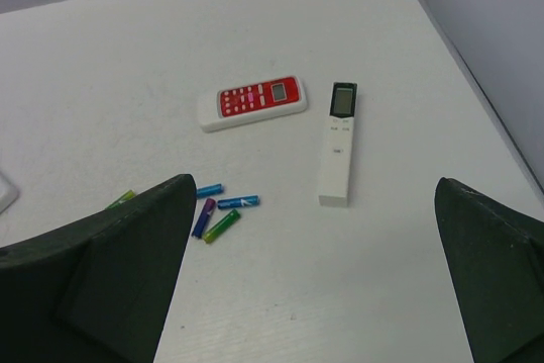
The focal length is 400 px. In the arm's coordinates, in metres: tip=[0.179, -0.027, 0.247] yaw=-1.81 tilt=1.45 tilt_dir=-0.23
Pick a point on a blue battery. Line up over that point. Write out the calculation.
Blue battery: pixel (243, 201)
Spot straight below the gripper: (338, 308)
Gap right in the image: about -0.097 m
Gap up in the image: about 0.104 m
Image right, in the arm's axes = (cos(yaw), sin(yaw)) = (cos(-1.81), sin(-1.81)) = (-0.237, -0.972)
Image up, in the arm's axes = (-sin(yaw), cos(yaw)) = (0.972, -0.237)
Move = gap right * image right + gap up * image up = -0.097 * (-0.237, -0.972) + 0.104 * (0.972, -0.237) = (0.124, 0.070) m
Goal = tip + move = (0.179, -0.027) + (0.124, 0.070) = (0.303, 0.043) m
Distance to move = sqrt(0.124^2 + 0.070^2) = 0.142 m
Lined up already (within 0.02 m)? 0.142 >= 0.02, so no
